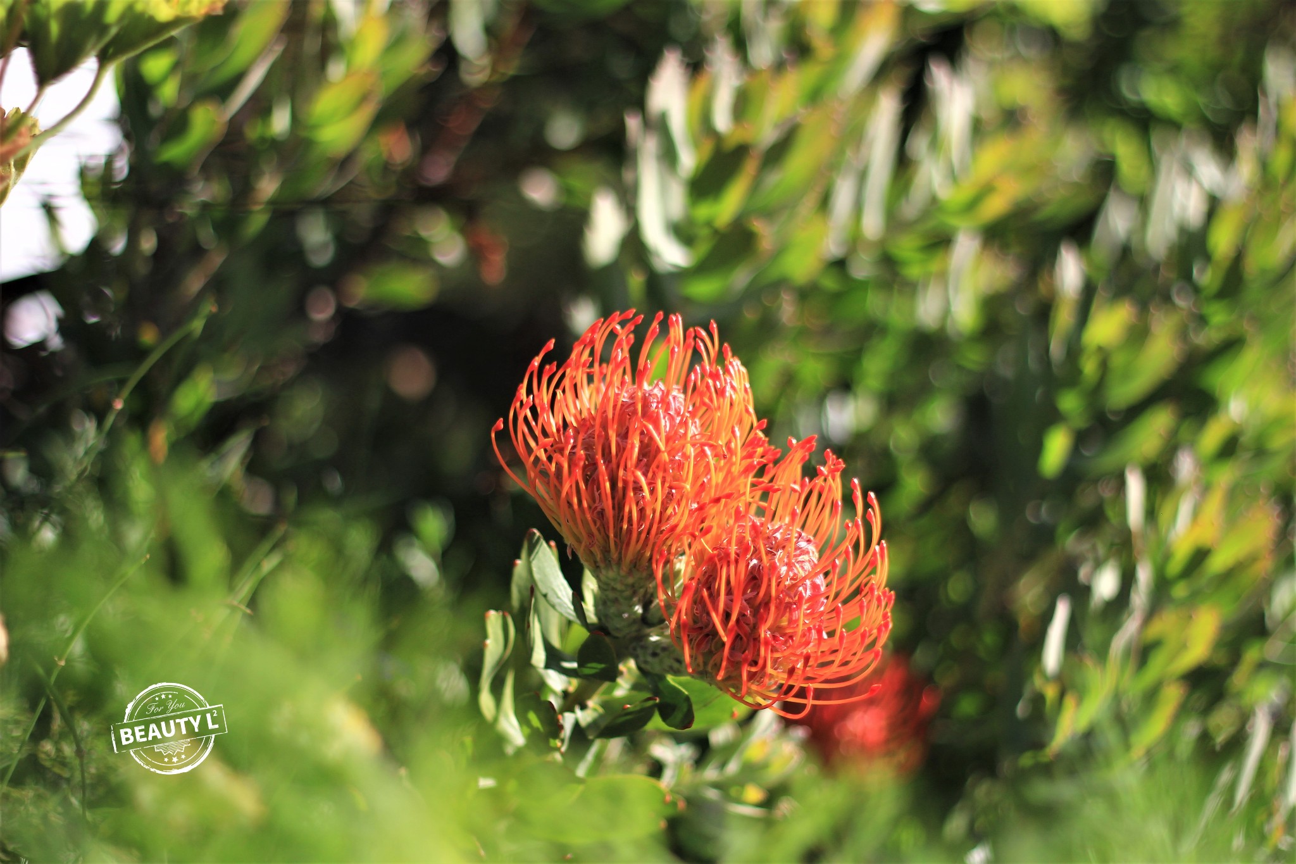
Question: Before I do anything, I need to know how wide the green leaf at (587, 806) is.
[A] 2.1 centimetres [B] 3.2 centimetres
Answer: A

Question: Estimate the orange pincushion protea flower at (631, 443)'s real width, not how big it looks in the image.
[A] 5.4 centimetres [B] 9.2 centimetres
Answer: B

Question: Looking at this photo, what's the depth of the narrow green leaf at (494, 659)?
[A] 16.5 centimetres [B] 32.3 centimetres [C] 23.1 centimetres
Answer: B

